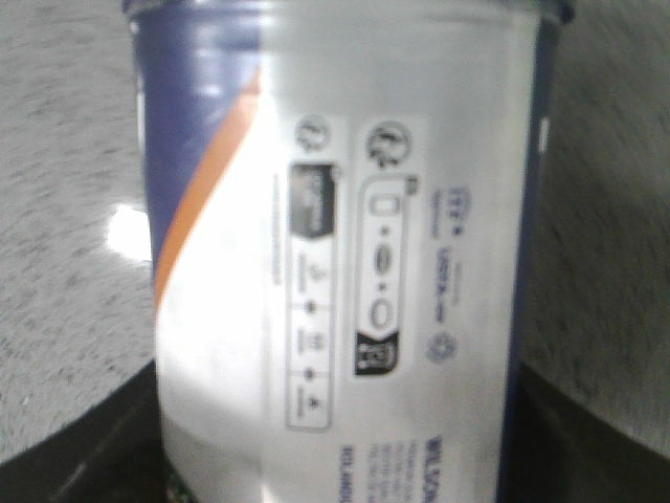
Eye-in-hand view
**Question:** How far into the scene is the spot at pixel x=647, y=344, counting from the camera (cm)? Number only.
**Answer:** 17.7

**Question:** How much distance separates the camera from the spot at pixel x=260, y=124 (cm)? Number only.
**Answer:** 6.7

**Question:** distance from the spot at pixel x=668, y=81 to the spot at pixel x=391, y=258 (cm)? Number only.
**Answer:** 15.0

